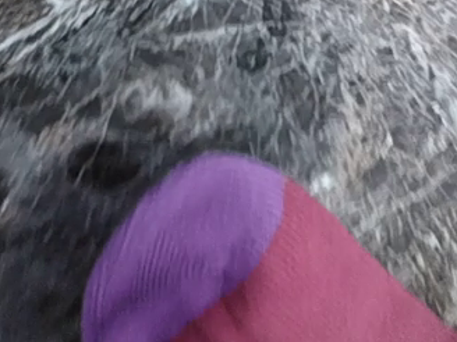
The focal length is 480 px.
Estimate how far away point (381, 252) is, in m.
0.147
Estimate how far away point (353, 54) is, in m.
0.159
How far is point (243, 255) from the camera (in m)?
0.128
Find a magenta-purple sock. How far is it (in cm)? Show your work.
Position in the image: (201, 230)
Edge pixels: (131, 215), (216, 301)
Size in the image = sqrt((216 - 131)^2 + (301 - 215)^2) = 121 px
Actual size ≈ 3.3 cm
Distance = focal length * actual size / size in the image = 480 * 3.3 / 121 = 13.1 cm
